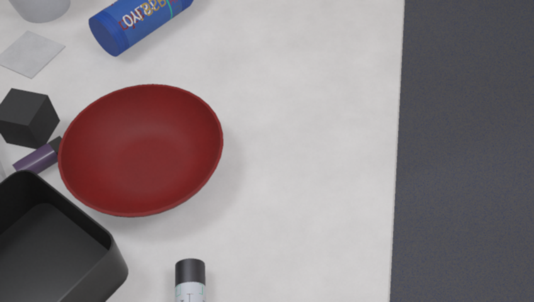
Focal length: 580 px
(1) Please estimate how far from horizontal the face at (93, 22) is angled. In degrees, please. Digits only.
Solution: 90
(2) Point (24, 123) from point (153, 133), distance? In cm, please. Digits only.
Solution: 12.4
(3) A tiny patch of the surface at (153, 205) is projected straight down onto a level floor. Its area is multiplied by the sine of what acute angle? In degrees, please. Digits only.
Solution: 57
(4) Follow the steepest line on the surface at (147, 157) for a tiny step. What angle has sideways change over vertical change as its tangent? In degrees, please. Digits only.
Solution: 90
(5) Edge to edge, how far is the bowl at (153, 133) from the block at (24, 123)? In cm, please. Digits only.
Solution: 3.7
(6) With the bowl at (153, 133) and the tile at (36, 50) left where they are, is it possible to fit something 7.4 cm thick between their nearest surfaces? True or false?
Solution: True.
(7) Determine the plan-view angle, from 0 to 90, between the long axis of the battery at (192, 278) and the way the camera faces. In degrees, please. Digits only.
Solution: 3
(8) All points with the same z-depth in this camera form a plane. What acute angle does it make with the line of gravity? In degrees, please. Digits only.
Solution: 54
